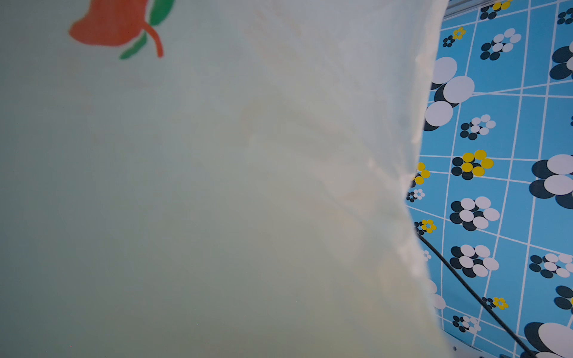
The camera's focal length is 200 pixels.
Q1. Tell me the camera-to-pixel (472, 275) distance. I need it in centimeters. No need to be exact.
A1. 64 centimetres.

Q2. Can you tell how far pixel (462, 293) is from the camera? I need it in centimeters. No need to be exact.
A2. 66 centimetres.

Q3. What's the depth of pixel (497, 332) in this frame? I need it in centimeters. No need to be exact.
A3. 61 centimetres.

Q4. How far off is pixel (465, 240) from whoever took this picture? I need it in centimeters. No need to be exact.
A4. 64 centimetres.

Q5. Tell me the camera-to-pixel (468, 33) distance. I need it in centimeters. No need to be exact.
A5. 60 centimetres.

